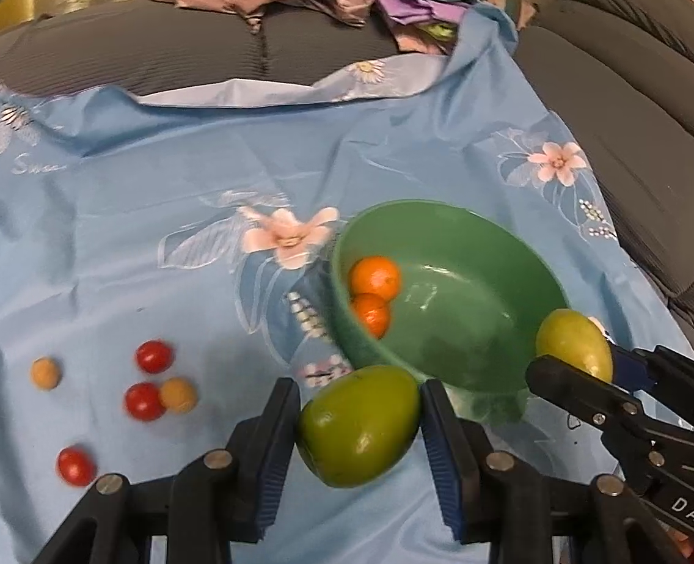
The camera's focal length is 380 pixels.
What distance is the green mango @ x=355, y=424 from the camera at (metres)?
0.096
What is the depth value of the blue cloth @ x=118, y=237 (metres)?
0.317
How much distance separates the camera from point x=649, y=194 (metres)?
0.559
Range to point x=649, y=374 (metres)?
0.136
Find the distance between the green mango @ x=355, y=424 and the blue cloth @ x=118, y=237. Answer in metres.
0.327
